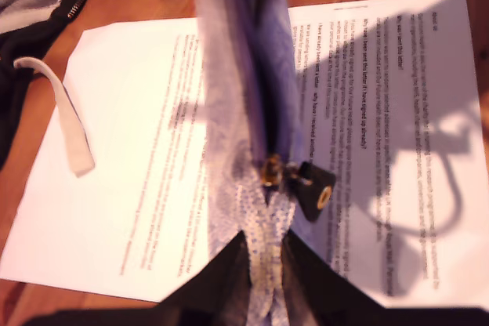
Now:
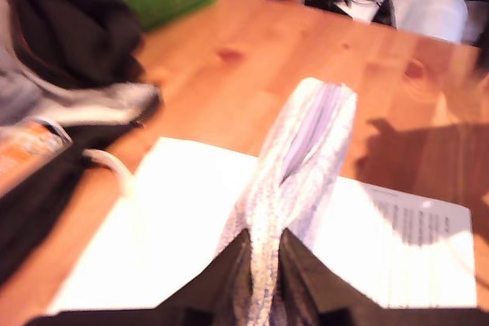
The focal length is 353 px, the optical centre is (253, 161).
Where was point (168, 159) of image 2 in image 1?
[100, 46]
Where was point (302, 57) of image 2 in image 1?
out of view
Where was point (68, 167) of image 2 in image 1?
out of view
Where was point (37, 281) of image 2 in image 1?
out of view
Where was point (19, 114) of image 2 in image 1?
out of view
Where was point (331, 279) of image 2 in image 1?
on the gripper
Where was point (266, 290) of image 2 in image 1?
moved
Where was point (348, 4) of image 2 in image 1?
out of view
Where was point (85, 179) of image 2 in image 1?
[23, 92]
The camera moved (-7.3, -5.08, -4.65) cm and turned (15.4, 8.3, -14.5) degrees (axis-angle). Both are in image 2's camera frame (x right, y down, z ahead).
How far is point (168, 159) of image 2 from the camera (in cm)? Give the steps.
In image 1: (100, 46)
Lens distortion: small
Without the rotation = (100, 46) rotated by (-15.4, -8.3, 14.5) degrees = (71, 99)
Disparity in x = 71 − 168 = -97 px
Pixels from centre = 71 − 253 = -182 px
Depth = (focal length × move right − pixels from centre × move ahead) / disparity = (353 × (-7.3) − (-182) × (-4.65)) / (-97) = (-2576.9 − 846.3) / (-97) = -3423.2 / (-97) = 35.3 cm
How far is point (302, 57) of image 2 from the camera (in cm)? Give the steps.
In image 1: out of view, so can't triangulate
Depth by eye ≈ 46.3 cm
